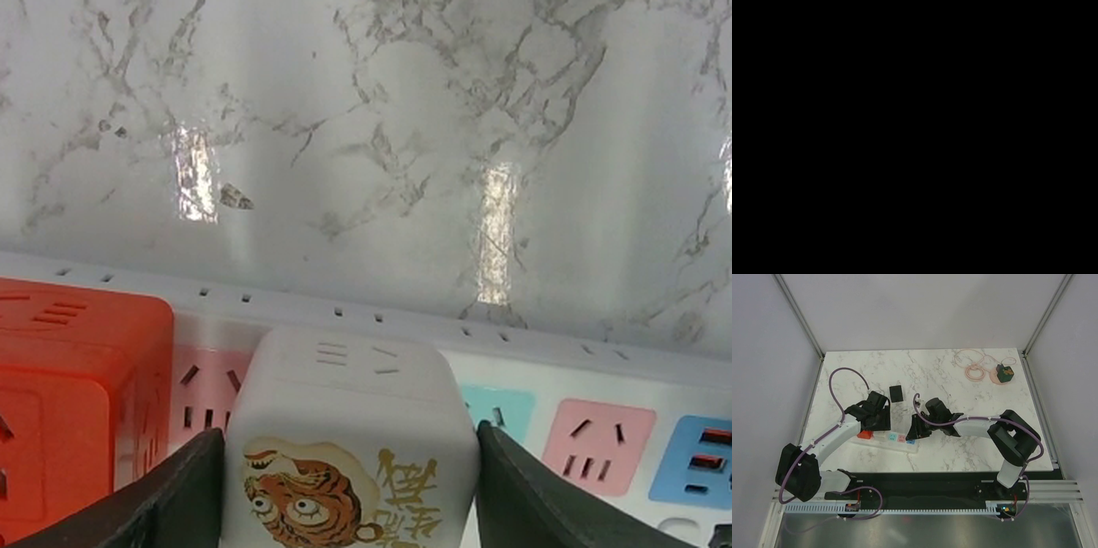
**Question:** For the socket at pixel (633, 366), what's the left/right correction for the gripper?
**Answer:** right: 9.3 centimeters

**Question:** How far forward along the tool axis does the socket at pixel (633, 366) sit relative to the gripper's fingertips?
**Answer:** ~4.8 centimeters

**Question:** Lateral offset, tool tip to the orange cube adapter at pixel (3, 413)?
**Answer:** left: 6.9 centimeters

**Question:** What depth would a depth sensor at the camera report for the plug at pixel (349, 466)?
**Answer:** ~13.1 centimeters

